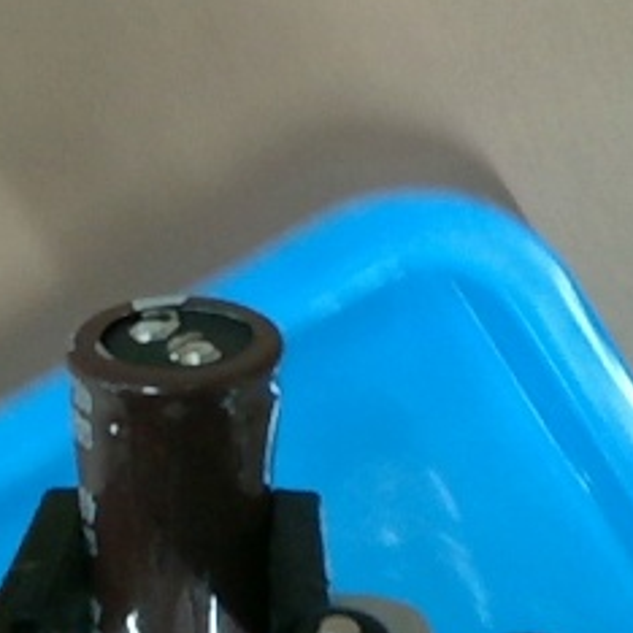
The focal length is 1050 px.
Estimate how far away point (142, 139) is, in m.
0.25
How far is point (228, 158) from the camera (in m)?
0.25
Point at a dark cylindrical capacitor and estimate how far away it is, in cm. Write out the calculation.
Pixel: (171, 371)
Opposite edges: (87, 530), (266, 530)
Size in pixels = 266 − 87 = 179 px
Real size ≈ 2.5 cm
Distance from the camera = focal length × real size ÷ size in pixels = 1050 × 2.5 ÷ 179 = 14.7 cm
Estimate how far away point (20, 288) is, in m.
0.26
